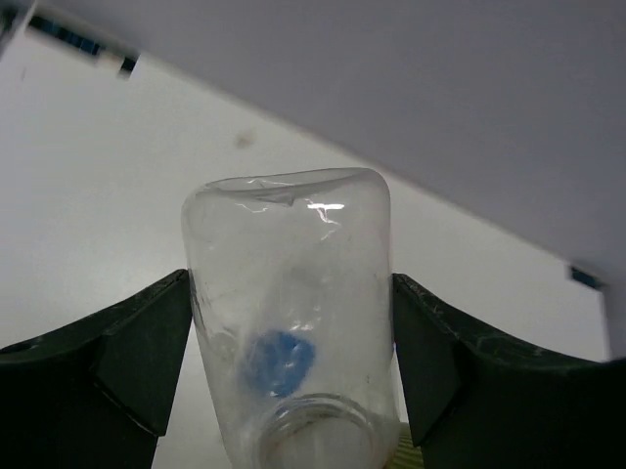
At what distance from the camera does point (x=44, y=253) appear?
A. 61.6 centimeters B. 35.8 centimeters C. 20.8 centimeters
B. 35.8 centimeters
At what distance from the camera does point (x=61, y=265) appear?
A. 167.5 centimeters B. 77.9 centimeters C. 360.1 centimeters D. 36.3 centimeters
D. 36.3 centimeters
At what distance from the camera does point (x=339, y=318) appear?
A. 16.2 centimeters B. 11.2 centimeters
A. 16.2 centimeters
